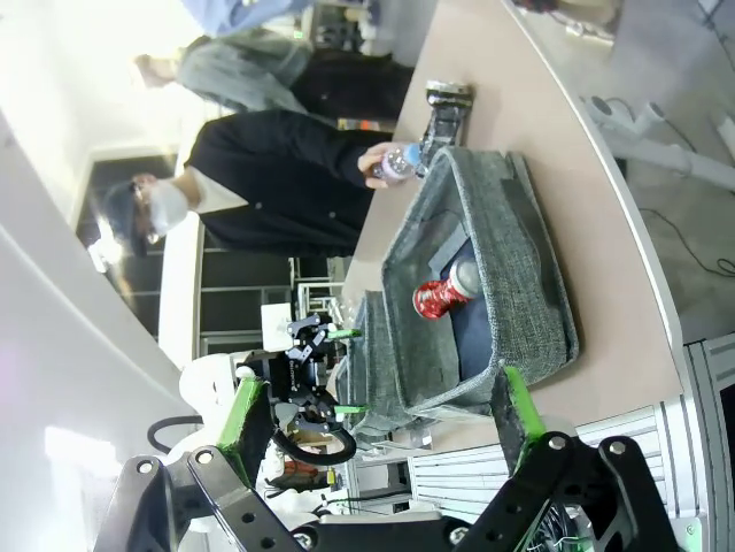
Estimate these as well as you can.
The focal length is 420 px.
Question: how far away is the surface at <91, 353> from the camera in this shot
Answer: Approx. 277.9 cm

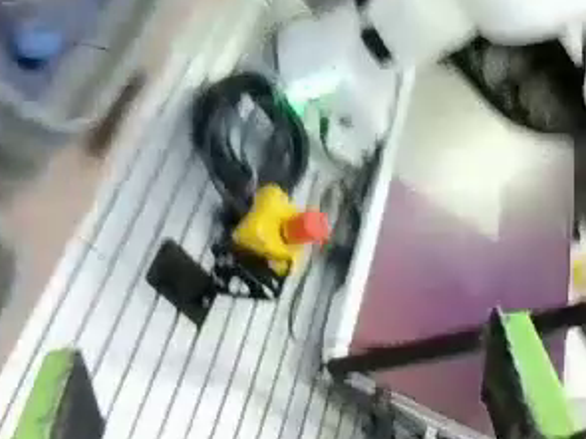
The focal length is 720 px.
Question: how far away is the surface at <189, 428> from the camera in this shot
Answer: Approx. 69.1 cm

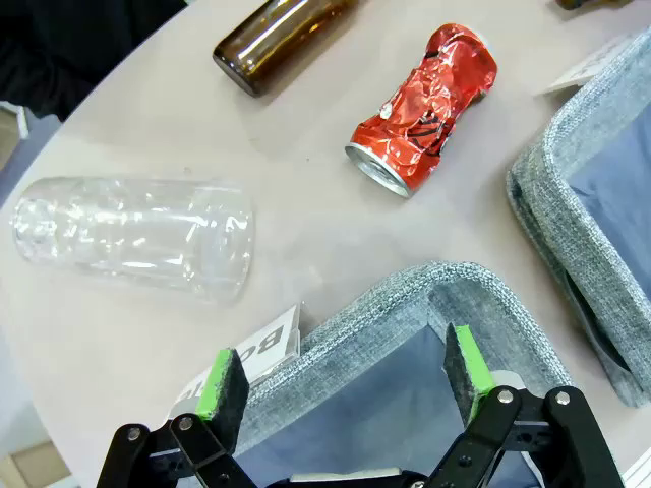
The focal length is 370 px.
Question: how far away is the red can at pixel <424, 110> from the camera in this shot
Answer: Approx. 20.9 cm

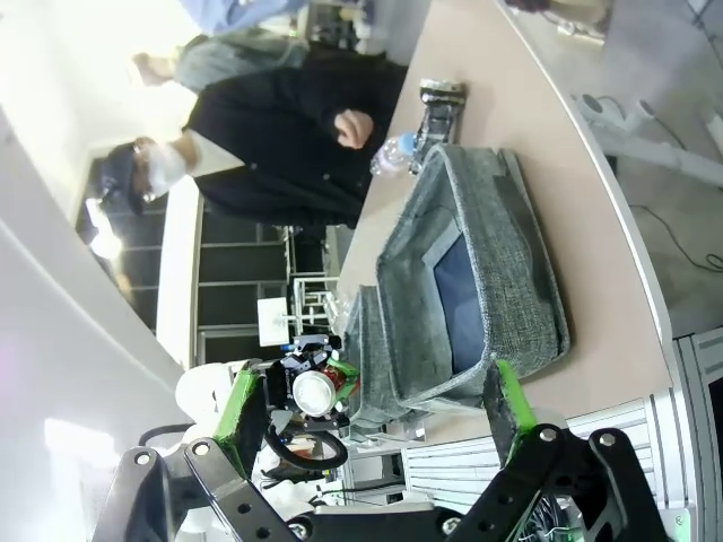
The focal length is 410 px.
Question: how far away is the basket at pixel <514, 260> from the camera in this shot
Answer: Approx. 33.9 cm

